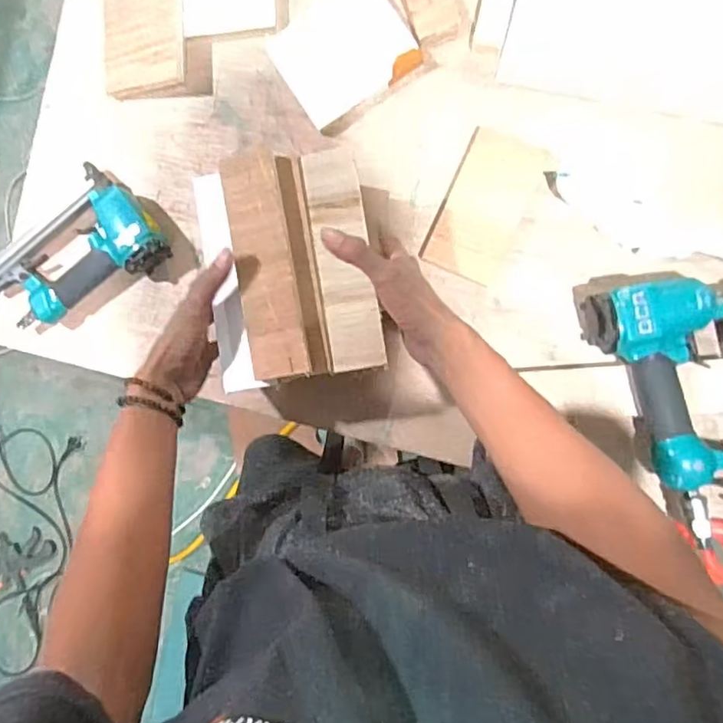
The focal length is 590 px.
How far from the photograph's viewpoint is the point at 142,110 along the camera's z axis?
0.671m

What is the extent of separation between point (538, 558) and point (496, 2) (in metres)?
0.565

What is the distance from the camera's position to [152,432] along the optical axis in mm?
482

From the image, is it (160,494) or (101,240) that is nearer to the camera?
(160,494)

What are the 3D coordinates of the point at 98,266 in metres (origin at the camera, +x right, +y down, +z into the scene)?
(-0.308, -0.111, 0.667)

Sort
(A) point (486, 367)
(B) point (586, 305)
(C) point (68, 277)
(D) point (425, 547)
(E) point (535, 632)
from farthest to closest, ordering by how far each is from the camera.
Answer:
(C) point (68, 277)
(B) point (586, 305)
(A) point (486, 367)
(D) point (425, 547)
(E) point (535, 632)

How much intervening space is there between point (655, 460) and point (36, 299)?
27.04 inches

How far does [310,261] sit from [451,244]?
0.179 meters

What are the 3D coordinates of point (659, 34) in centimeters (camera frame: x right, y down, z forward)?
(30.9, -34.1, 61.9)

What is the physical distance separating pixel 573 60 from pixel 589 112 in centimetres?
6.0

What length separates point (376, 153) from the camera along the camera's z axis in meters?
0.644

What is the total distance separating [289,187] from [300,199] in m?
0.015

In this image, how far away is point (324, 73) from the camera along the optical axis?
2.111ft

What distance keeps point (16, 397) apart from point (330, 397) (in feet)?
4.873

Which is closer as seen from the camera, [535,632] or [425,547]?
[535,632]

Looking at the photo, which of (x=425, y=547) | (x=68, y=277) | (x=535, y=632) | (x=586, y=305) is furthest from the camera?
(x=68, y=277)

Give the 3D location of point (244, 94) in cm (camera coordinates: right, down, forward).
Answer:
(-13.6, -30.8, 66.1)

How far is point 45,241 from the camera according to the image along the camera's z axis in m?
0.687

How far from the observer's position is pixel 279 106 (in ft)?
2.144

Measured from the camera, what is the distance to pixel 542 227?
62.0 cm

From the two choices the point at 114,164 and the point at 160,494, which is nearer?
the point at 160,494

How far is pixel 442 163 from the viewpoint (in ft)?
2.069

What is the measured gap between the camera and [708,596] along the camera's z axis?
0.353 meters
